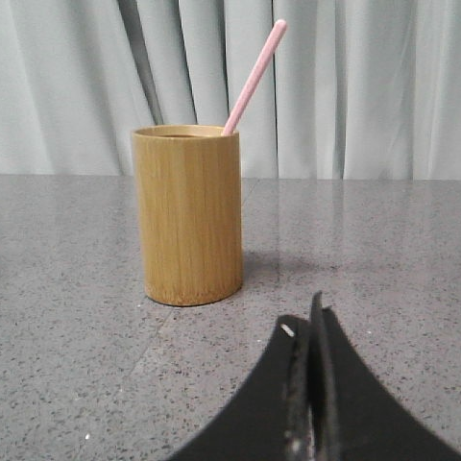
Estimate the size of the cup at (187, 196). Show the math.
Physical size ≈ 15.0 cm
Edges: (185, 125), (192, 304)
Apparent size = √((192 - 185)² + (304 - 125)²) = 179 px
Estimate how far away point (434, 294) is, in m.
0.387
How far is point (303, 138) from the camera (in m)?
0.770
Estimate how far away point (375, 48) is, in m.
0.701
